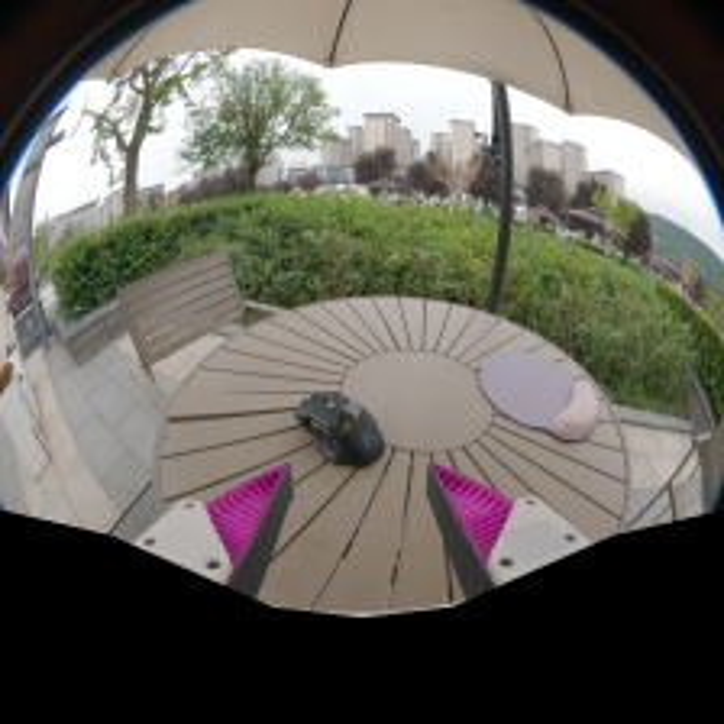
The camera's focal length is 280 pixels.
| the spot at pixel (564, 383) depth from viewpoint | 45.5 centimeters |
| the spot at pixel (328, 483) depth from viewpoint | 30.0 centimeters |
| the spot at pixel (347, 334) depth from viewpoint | 59.6 centimeters |
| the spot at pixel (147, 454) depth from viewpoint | 109.7 centimeters |
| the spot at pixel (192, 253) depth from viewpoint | 227.9 centimeters |
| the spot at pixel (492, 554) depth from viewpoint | 6.7 centimeters |
